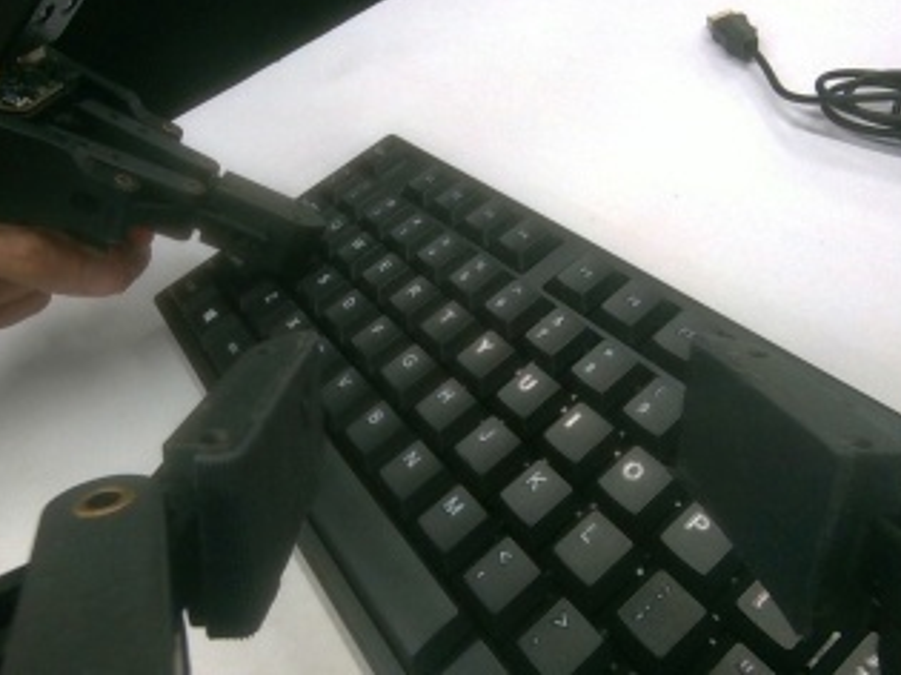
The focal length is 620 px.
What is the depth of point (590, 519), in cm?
14.3
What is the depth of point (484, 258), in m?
0.209
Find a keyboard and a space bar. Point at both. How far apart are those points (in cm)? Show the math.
Keyboard: at (516, 547), depth ≈ 14.4 cm
Space bar: at (410, 607), depth ≈ 14.3 cm
Offset across the image ≈ 2.8 cm
Depth offset = 14.4 - 14.3 = 0.1 cm
Distance = √(offset across the image² + depth offset²) = √(2.8² + 0.1²) = 2.8 cm
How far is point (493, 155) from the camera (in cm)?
28.7
